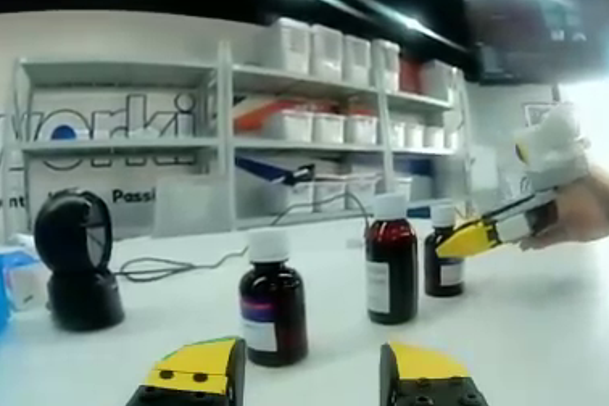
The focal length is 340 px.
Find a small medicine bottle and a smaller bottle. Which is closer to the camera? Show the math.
Small medicine bottle: pixel (392, 245), depth ~ 28.1 cm
Smaller bottle: pixel (445, 273), depth ~ 33.9 cm
Depths: 28.1 < 33.9
Closer: small medicine bottle
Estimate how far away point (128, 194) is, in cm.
221.4
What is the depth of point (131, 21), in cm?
219.8
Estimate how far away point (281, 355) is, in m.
0.228
